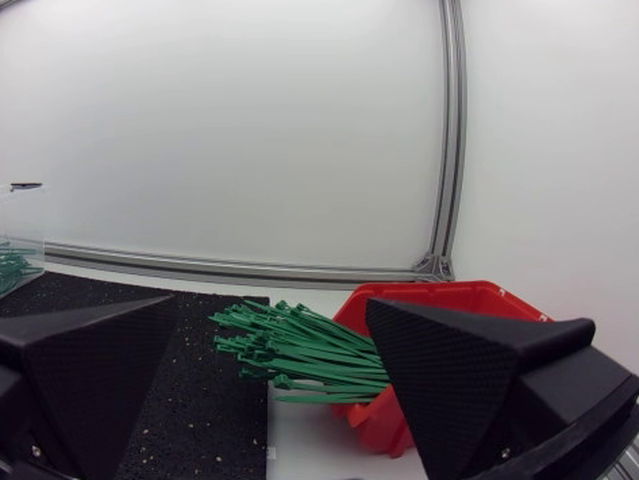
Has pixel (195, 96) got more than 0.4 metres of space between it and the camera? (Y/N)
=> Y
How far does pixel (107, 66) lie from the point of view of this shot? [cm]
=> 47.4 centimetres
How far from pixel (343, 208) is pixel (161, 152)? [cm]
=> 39.6 centimetres
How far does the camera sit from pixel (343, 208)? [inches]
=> 24.9 inches
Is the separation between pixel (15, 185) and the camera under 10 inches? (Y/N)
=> N
